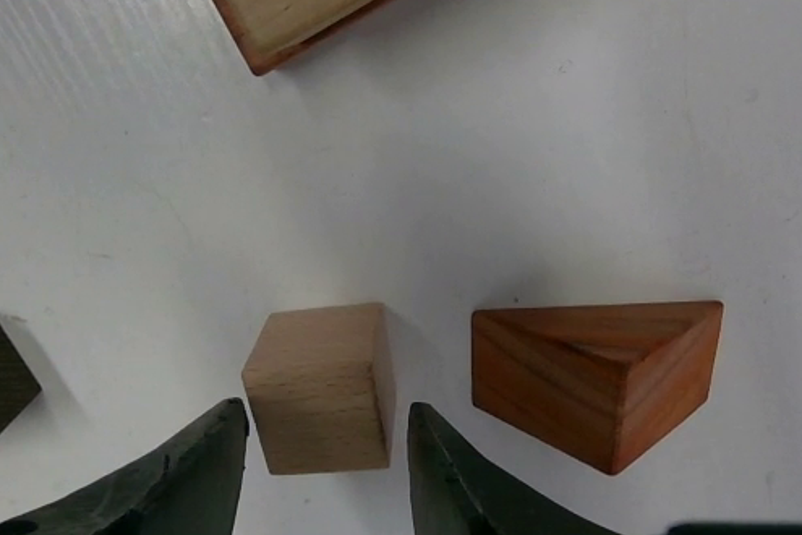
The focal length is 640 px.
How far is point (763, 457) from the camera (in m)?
0.170
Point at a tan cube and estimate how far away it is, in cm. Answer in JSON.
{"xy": [321, 373], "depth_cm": 13.6}
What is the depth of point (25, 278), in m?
0.171
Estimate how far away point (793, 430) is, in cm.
16.5
